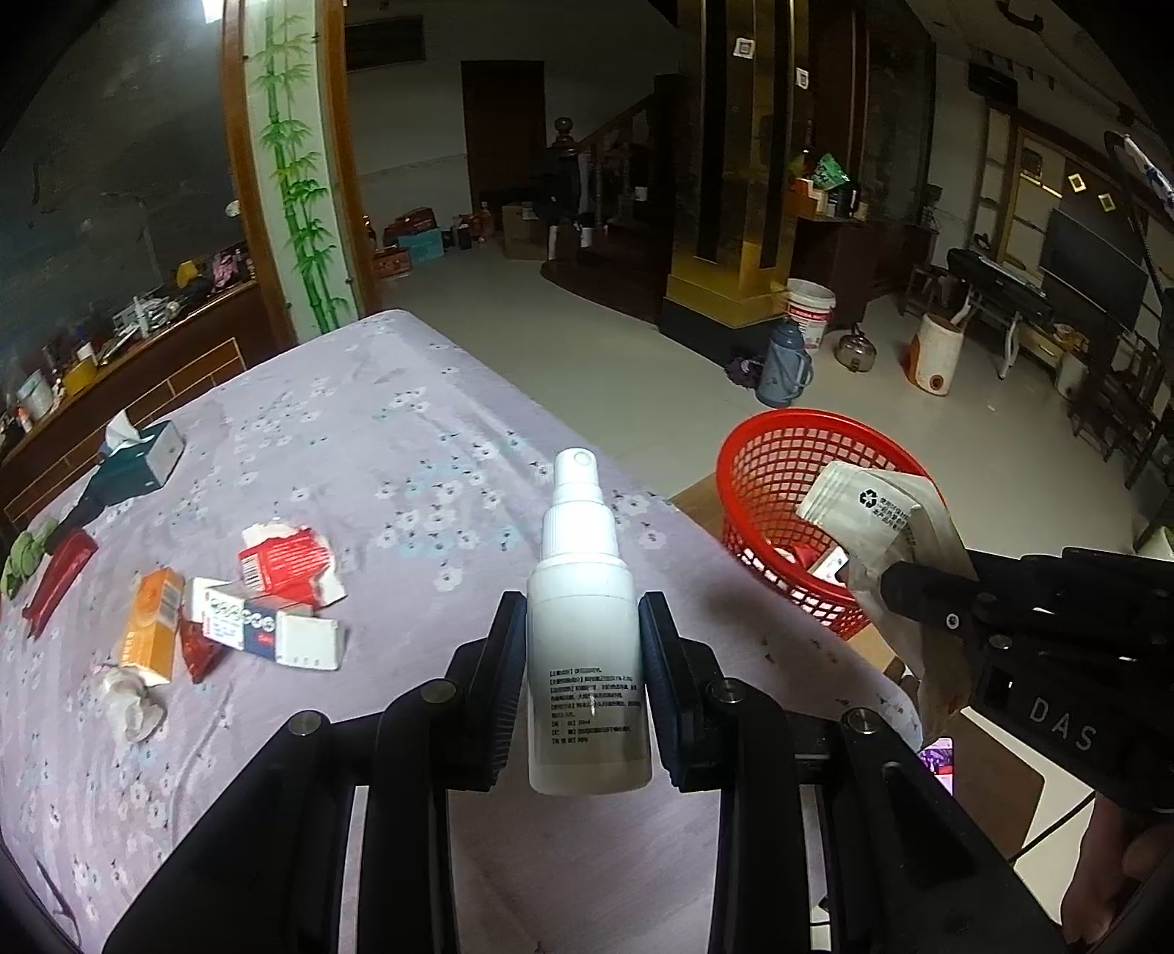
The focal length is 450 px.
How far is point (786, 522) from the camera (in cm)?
44.8
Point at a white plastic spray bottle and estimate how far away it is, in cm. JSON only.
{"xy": [588, 660], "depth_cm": 9.9}
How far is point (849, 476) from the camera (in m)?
0.139
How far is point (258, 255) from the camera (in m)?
0.753
